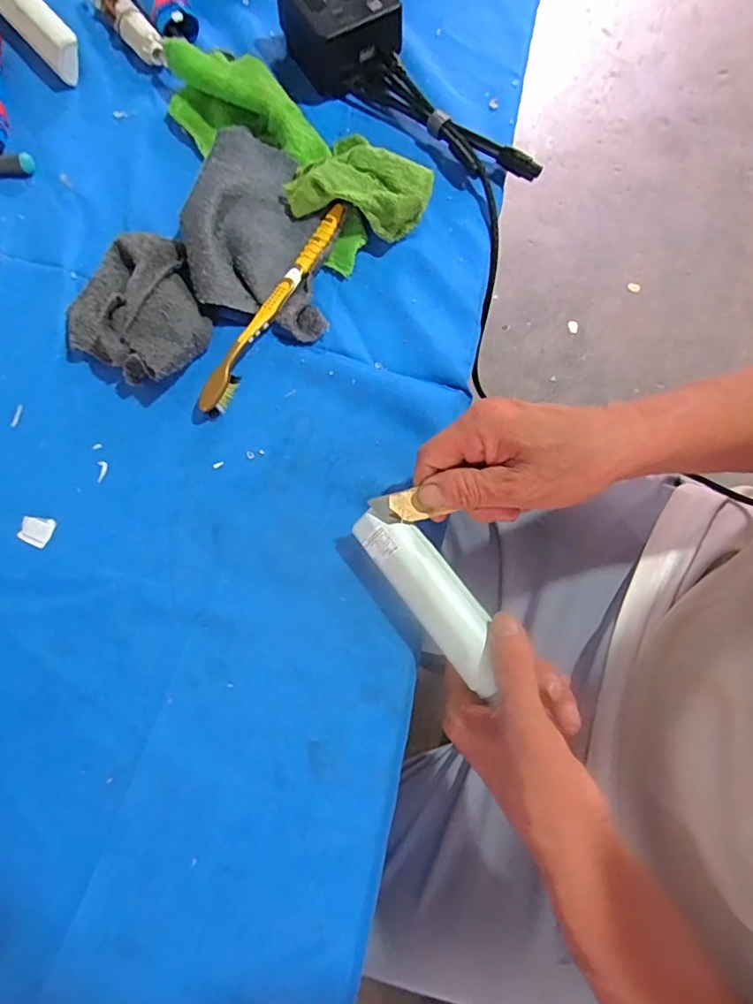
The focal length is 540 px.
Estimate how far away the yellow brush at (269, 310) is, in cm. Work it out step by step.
Edge pixels: (340, 202), (203, 413)
Real size parallel to the image plane ≈ 18.0 cm
Size in pixels = √((340 - 203)² + (413 - 202)²) = 252 px
Depth = focal length × real size / size in pixels = 540 × 18.0 / 252 = 38.6 cm
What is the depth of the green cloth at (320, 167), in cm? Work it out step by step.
Edge pixels: (164, 51), (422, 219)
Real size parallel to the image plane ≈ 23.4 cm
Size in pixels = √((422 - 164)² + (219 - 51)²) = 308 px
Depth = focal length × real size / size in pixels = 540 × 23.4 / 308 = 41.0 cm
